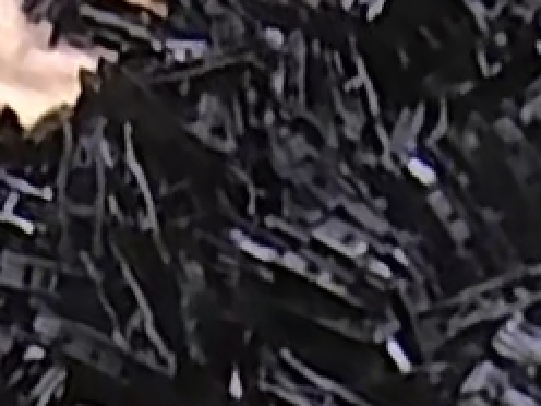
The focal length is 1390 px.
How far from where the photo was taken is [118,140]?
61.1 cm

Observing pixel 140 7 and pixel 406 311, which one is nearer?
pixel 406 311

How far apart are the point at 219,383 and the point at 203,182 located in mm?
91

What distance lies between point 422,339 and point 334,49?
0.16m

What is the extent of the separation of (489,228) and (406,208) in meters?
0.04

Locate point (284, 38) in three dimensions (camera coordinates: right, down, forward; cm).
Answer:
(0.6, -7.8, 66.5)

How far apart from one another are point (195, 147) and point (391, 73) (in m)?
0.10

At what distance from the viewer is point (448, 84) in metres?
0.65

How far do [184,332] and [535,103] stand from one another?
183 millimetres

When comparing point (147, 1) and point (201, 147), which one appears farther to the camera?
point (147, 1)

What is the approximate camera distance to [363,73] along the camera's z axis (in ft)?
2.12

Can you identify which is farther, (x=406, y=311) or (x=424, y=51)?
(x=424, y=51)

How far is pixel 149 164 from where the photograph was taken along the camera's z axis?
60.5 cm

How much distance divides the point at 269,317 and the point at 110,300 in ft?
0.22

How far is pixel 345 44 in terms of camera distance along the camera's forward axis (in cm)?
65.2

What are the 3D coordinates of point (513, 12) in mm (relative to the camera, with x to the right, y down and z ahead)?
(108, -86, 642)

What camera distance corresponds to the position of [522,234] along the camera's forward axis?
604mm

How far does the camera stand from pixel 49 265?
1.916 feet

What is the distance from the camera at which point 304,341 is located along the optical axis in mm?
561

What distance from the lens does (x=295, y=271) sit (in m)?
0.57

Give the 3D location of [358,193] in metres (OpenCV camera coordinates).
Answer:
(0.036, -0.004, 0.590)
